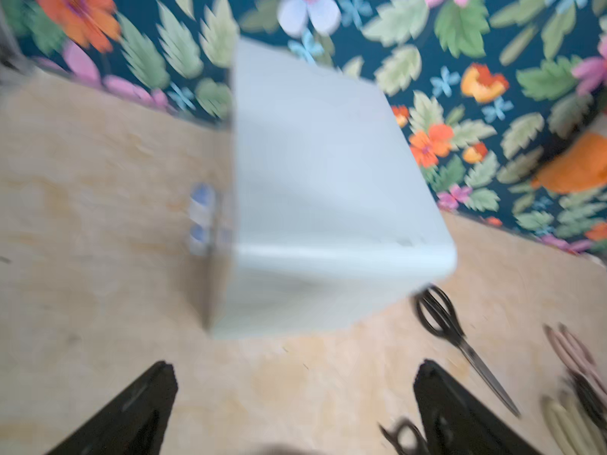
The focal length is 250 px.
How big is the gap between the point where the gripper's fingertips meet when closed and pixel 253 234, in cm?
5.4

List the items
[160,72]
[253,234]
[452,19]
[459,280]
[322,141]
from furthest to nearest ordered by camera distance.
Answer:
1. [459,280]
2. [160,72]
3. [452,19]
4. [322,141]
5. [253,234]

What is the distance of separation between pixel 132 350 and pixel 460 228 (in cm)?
50.3

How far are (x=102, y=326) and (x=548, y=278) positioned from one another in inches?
27.60

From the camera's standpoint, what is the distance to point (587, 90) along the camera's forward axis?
341mm

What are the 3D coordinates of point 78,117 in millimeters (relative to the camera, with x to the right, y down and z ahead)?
(-272, -125, 303)

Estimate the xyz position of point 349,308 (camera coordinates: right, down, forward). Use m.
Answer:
(0.034, 0.055, 0.186)

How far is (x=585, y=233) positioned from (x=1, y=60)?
101.5 cm

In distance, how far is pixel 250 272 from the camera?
0.113 meters

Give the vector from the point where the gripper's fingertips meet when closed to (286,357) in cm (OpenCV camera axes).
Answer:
(-1.5, 6.8, 15.2)

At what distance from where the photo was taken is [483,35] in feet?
1.007

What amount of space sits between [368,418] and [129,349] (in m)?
0.224

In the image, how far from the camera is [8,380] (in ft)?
0.565

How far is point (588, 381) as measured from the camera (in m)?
0.379

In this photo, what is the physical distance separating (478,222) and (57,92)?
68.3 cm

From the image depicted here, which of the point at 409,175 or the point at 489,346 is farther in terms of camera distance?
the point at 489,346

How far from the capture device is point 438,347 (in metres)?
0.318

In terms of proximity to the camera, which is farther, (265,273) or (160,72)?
(160,72)

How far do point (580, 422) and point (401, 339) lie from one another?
10.55 inches

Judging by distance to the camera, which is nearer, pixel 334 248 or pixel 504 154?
pixel 334 248

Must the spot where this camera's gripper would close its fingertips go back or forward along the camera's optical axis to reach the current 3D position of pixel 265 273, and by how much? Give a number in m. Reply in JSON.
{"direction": "forward", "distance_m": 0.021}

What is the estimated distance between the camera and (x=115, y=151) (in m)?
0.296

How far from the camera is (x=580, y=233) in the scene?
1.789ft

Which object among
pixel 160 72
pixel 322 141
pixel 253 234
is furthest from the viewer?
pixel 160 72

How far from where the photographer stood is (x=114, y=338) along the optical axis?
0.206m

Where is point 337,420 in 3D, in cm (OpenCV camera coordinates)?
(3.1, 16.8, 23.5)

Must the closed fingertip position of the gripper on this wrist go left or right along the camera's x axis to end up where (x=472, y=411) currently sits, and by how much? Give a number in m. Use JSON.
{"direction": "right", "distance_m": 0.047}
